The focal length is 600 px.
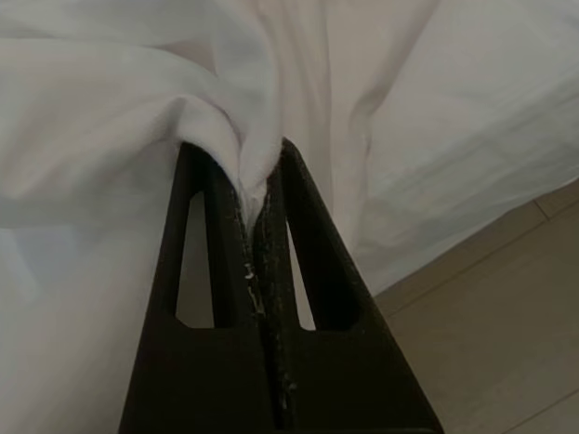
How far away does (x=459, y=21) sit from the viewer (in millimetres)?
308

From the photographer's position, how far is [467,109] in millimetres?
310

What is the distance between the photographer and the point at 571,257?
88.4 centimetres

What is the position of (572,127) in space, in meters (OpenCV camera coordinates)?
(0.136, -0.044, 0.312)

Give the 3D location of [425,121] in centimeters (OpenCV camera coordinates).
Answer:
(6.7, -4.9, 31.1)

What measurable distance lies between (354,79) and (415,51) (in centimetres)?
3.8

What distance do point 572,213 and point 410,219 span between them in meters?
0.652

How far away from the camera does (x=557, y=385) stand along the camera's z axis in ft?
2.865

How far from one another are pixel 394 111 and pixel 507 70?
5.7 cm

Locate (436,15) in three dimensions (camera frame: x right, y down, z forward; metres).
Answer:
(0.073, -0.102, 0.308)

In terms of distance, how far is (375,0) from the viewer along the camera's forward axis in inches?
12.10

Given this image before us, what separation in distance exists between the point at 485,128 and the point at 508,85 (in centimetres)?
2.4

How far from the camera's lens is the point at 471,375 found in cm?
88.0

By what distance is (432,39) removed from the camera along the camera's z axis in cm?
30.9

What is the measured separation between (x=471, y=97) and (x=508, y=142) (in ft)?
0.094

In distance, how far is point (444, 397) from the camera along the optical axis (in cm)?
88.3

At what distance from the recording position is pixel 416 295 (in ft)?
2.919
